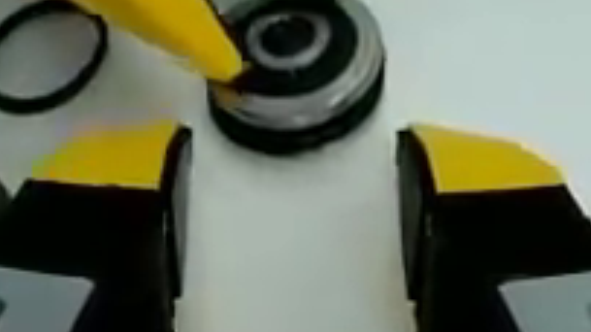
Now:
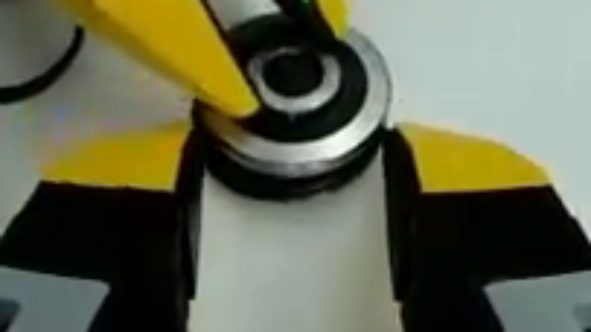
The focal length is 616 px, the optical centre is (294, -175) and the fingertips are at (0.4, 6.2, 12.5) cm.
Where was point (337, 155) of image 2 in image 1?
[334, 103]
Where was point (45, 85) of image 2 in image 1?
[76, 91]
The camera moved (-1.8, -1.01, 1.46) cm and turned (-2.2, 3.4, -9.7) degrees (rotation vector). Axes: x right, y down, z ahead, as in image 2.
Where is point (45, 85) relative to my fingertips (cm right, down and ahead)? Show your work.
In image 1: (76, 91)
Lens distortion: too large to triangulate
Depth by eye ~ 13.4 cm
Right of the camera ~ -6.2 cm
Down from the camera ~ 6.4 cm
From the fingertips = (right, down, depth) - fingertips = (-6.2, 6.4, 13.4) - (0.4, 6.2, 12.5) = (-6.6, 0.2, 0.9) cm
Would closing now pinch that exact spot? no
